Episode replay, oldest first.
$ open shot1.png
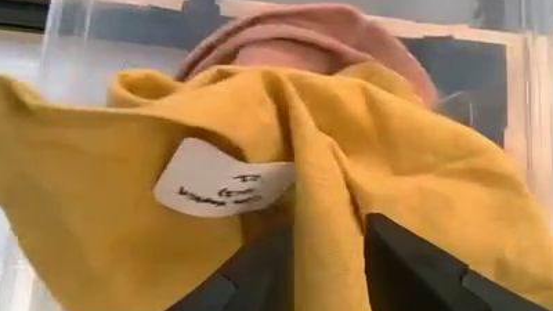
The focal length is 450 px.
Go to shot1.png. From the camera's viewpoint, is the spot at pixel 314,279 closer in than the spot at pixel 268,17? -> yes
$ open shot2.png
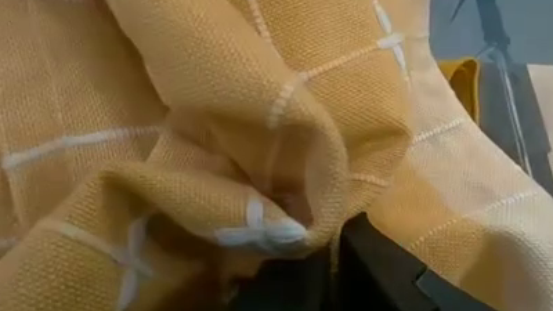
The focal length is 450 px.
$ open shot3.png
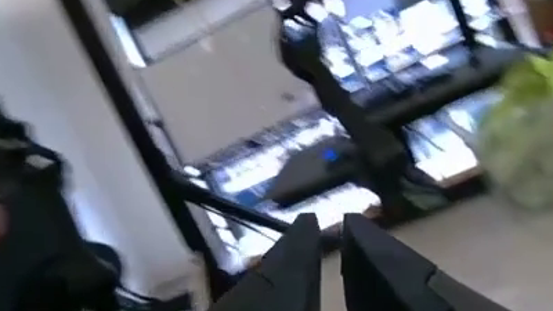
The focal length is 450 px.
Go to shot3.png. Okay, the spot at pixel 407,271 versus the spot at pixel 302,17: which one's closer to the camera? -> Pretty sure it's the spot at pixel 407,271.
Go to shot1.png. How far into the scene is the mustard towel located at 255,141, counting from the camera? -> Estimated at 6.1 in.
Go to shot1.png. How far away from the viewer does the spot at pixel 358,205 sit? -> It's 6.2 in away.
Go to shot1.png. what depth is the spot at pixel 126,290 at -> Estimated at 6.2 in.
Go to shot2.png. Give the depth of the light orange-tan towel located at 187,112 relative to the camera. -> It's roughly 3.8 in from the lens.
